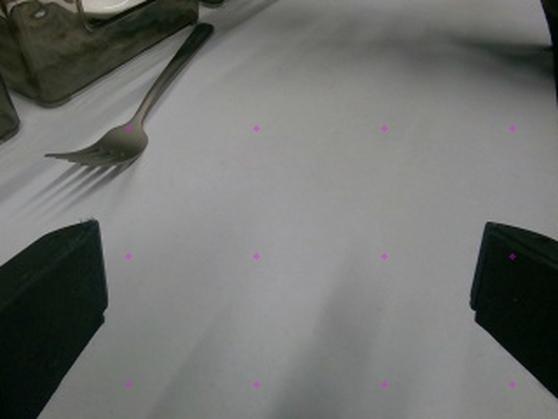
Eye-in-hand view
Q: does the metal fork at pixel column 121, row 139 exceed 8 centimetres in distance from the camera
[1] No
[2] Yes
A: 2
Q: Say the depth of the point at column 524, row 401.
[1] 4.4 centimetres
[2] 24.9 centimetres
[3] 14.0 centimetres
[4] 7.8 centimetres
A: 3
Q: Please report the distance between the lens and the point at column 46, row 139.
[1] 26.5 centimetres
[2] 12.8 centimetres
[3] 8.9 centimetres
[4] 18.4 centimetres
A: 4
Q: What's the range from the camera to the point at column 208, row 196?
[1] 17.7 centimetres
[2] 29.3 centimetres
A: 1
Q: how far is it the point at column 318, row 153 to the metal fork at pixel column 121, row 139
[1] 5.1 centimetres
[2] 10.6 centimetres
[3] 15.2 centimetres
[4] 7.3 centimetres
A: 2
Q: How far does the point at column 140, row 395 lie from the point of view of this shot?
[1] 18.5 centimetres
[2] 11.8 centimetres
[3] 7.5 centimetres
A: 2
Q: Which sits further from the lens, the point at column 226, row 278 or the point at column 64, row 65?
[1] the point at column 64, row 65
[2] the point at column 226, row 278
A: 1
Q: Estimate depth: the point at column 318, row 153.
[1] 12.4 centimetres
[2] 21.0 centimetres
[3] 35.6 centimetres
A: 2
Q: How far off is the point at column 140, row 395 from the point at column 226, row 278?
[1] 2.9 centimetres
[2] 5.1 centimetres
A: 2
